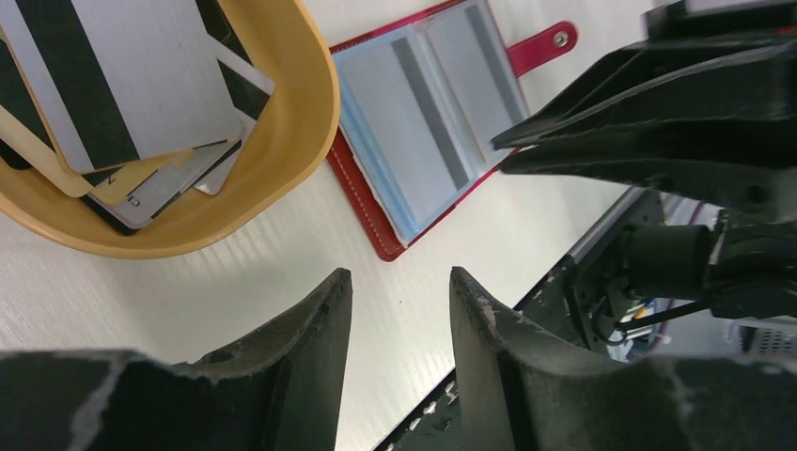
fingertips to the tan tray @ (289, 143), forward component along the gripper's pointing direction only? Estimated 5.0 cm.
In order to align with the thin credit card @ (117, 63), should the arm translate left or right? I'd say left.
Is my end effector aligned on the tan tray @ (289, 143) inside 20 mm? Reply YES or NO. NO
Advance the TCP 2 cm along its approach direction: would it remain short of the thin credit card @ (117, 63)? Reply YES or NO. YES
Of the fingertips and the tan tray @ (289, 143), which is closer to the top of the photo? The tan tray @ (289, 143) is closer to the top edge than the fingertips.
